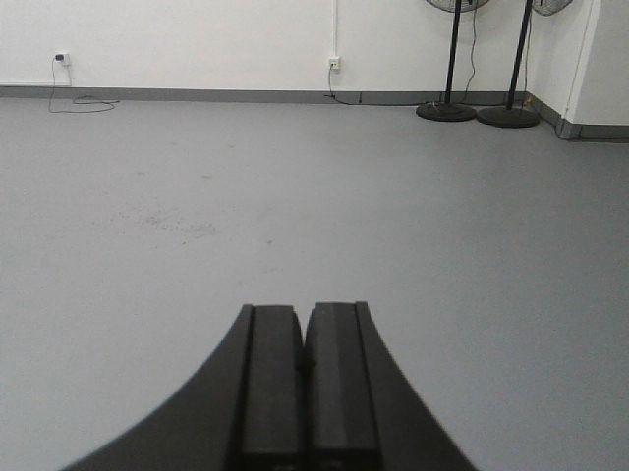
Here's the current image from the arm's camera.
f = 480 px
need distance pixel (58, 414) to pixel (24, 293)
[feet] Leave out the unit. 1.9
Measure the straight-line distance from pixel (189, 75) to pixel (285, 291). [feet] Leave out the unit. 8.4
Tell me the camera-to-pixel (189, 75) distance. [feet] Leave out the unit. 12.0
